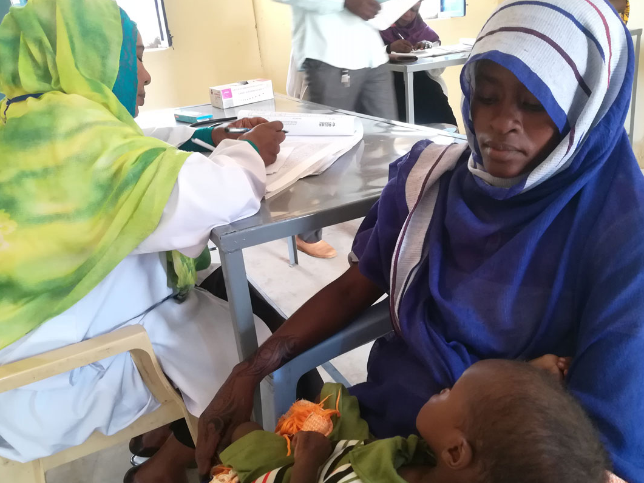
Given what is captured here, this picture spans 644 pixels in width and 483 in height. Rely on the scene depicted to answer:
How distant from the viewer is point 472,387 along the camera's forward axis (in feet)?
2.14

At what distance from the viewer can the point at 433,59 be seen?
2.79 metres

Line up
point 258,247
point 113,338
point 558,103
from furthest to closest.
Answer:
point 258,247 → point 113,338 → point 558,103

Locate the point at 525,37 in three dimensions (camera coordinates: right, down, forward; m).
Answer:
(0.28, -0.28, 0.72)

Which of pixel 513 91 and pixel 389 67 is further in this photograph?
pixel 389 67

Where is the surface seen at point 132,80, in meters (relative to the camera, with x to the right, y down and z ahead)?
(-0.40, -0.34, 1.10)

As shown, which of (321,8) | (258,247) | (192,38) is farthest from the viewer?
(192,38)

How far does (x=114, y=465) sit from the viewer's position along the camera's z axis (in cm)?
156

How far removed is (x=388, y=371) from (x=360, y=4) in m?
1.93

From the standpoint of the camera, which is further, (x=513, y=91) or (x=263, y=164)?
(x=263, y=164)

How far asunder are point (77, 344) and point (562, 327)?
2.62 feet

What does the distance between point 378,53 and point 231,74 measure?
6.10 feet

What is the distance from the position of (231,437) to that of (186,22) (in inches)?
140

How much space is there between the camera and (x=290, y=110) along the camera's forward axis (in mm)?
1868

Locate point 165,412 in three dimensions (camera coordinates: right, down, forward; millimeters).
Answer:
(-334, 365, 1093)

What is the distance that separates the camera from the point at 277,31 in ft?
13.1

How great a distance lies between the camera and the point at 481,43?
0.78 meters

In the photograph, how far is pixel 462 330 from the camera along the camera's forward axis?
80 cm

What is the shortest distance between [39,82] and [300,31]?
167 cm

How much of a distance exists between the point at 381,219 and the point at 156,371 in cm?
53

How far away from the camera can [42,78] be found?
100 centimetres

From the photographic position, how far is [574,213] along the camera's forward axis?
739 mm

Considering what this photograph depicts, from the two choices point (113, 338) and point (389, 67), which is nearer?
point (113, 338)
